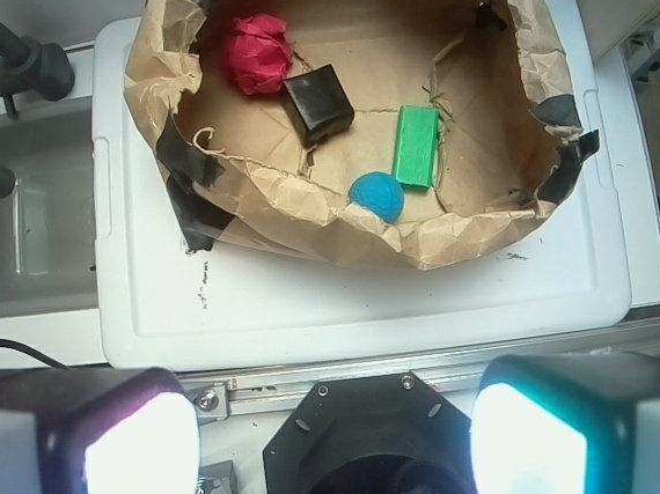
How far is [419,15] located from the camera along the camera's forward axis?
0.995 feet

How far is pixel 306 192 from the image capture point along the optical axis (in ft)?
0.623

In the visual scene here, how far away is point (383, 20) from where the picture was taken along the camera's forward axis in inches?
11.98

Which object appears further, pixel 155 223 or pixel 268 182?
pixel 155 223

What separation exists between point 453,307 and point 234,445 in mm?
191

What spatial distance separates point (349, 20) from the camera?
303 mm

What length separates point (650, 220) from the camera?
0.293 m

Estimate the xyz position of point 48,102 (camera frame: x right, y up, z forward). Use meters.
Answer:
(-0.236, 0.122, 0.301)

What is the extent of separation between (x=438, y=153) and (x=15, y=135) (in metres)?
0.349

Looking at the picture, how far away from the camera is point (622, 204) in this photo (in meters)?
0.295

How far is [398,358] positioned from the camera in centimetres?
27.9

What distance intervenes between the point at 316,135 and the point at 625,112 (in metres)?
0.259

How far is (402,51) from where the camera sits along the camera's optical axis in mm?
305

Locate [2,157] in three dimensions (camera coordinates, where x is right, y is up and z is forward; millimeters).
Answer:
(-275, 76, 296)

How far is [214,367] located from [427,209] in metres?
0.199

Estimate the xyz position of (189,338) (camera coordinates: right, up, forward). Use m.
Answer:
(-0.105, -0.068, 0.279)

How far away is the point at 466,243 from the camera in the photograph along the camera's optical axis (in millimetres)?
199

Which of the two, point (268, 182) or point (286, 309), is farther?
point (286, 309)

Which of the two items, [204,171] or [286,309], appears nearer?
[204,171]

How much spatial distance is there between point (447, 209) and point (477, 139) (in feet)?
0.202

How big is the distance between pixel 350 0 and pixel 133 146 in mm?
205
